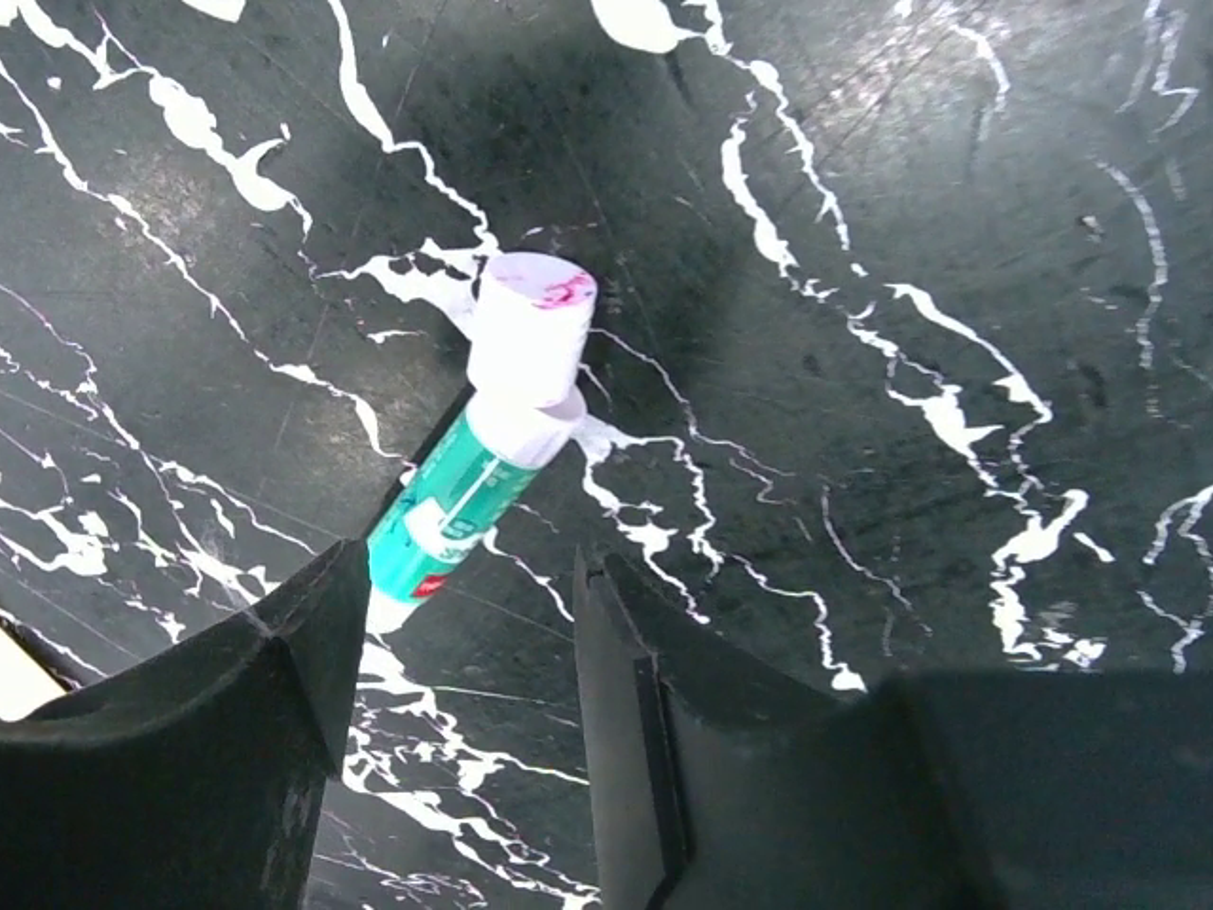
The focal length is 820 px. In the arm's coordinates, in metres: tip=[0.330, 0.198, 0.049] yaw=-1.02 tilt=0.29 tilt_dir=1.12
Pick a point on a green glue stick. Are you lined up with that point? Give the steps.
Green glue stick: at (505, 436)
Going straight down, the gripper lands at: (480, 509)
Gap right in the image ≈ 0.005 m
Gap up in the image ≈ 0.018 m
Image right, in the arm's axes = (cos(yaw), sin(yaw)) = (cos(-1.02), sin(-1.02)) = (0.523, -0.852)
Image up, in the arm's axes = (-sin(yaw), cos(yaw)) = (0.852, 0.523)
Move = gap right × image right + gap up × image up = 0.005 × (0.523, -0.852) + 0.018 × (0.852, 0.523) = (0.018, 0.005) m
Target = tip + move = (0.330, 0.198) + (0.018, 0.005) = (0.348, 0.203) m
Distance to move = √(0.018² + 0.005²) = 0.019 m
Lined up (within 0.02 m)? 0.019 < 0.02, so yes
